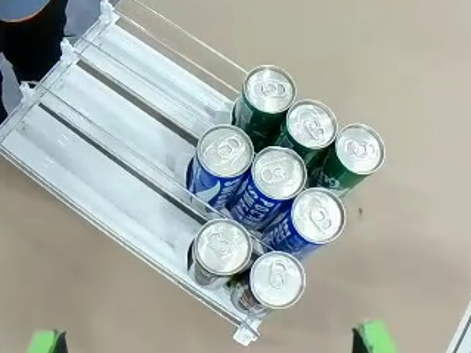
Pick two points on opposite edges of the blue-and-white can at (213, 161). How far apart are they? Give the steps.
Actual size ~ 4.8 cm
Opposite edges: (196, 153), (244, 177)
Size in pixels = sqrt((244 - 196)**2 + (177 - 153)**2) = 54 px
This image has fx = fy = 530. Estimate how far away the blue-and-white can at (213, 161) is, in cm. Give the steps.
Distance = focal length * actual size / size in pixels = 530 * 4.8 / 54 = 47.1 cm
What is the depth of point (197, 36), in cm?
67.7
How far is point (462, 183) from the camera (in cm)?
66.0
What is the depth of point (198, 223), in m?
0.593
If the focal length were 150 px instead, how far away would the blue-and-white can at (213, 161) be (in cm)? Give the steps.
Distance = focal length * actual size / size in pixels = 150 * 4.8 / 54 = 13.3 cm
